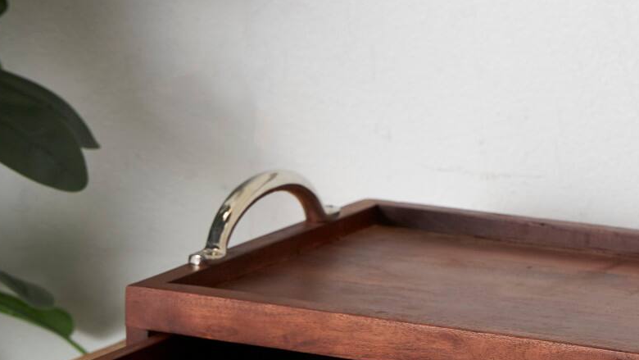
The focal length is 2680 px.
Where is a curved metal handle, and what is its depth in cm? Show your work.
Pixel: (246, 205)
Opposite edges: (188, 257), (307, 182)
Size in pixels = √((307 - 188)² + (257 - 182)²) = 141 px
Actual size ≈ 7.0 cm
Depth = focal length · actual size / size in pixels = 2680 · 7.0 / 141 = 133.0 cm
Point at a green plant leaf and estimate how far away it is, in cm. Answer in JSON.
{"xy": [57, 107], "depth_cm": 148.7}
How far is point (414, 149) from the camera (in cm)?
154.8
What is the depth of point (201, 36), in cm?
157.2
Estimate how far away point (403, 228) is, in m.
1.446
